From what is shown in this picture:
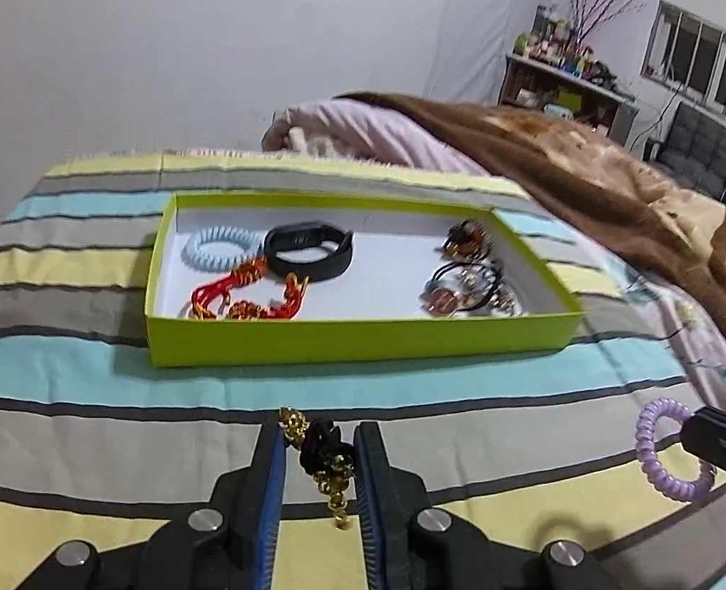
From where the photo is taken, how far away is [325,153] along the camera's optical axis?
731 mm

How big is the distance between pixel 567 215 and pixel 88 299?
2.284 ft

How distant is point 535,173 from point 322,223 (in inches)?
21.72

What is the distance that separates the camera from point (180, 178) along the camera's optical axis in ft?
1.315

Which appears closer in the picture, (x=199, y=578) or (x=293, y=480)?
(x=199, y=578)

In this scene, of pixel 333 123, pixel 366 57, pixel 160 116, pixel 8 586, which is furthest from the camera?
pixel 366 57

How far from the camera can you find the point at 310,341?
0.226m

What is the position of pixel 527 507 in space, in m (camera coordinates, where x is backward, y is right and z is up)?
(-0.189, 0.084, -0.103)

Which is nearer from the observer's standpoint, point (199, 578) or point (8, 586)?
point (199, 578)

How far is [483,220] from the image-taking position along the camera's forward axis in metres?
0.394

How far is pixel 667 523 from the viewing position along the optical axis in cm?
18.7

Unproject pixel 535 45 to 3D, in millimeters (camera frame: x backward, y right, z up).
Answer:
(-2141, 1043, 1465)

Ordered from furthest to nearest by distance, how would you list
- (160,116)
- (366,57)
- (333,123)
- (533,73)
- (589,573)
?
(533,73)
(366,57)
(160,116)
(333,123)
(589,573)

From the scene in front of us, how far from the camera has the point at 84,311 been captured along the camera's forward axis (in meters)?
0.231

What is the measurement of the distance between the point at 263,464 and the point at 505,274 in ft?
1.022

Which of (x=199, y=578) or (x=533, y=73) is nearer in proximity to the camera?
(x=199, y=578)

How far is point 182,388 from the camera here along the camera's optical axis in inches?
8.11

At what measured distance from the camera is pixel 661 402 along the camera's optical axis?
169 mm

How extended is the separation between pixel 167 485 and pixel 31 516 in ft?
0.217

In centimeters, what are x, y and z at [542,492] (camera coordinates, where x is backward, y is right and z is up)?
(-19.7, 9.6, -9.9)

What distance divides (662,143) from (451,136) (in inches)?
81.62

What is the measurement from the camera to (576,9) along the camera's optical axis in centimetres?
205.9

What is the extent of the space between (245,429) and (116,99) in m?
1.230
